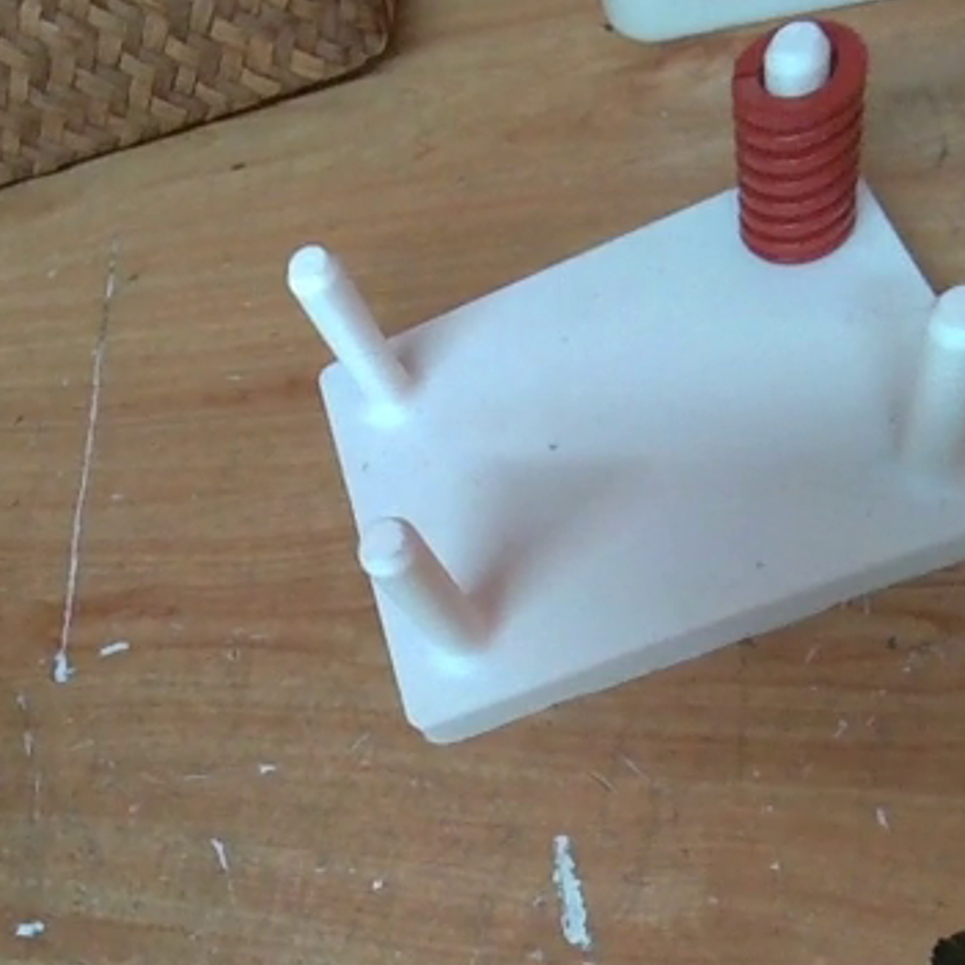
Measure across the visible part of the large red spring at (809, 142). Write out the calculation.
Physical size ~ 2.8 cm
Opposite edges: (738, 142), (859, 142)
Apparent size = 859 - 738 = 121 px
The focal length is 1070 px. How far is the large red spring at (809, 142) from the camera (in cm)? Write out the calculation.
Depth = focal length * physical size / apparent size = 1070 * 2.8 / 121 = 24.8 cm
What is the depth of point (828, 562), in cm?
25.1
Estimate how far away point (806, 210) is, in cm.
26.4
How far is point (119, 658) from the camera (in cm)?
32.7
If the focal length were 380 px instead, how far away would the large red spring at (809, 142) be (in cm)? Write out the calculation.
Depth = focal length * physical size / apparent size = 380 * 2.8 / 121 = 8.8 cm
